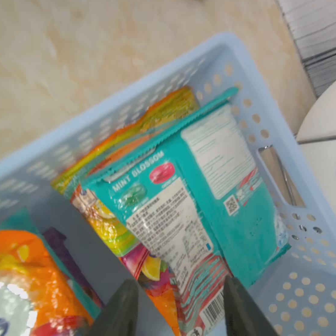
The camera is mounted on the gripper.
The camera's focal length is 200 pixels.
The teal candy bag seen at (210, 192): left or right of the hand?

right

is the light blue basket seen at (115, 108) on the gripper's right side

no

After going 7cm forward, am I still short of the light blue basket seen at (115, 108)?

no

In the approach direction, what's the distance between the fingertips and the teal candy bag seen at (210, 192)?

0.067m

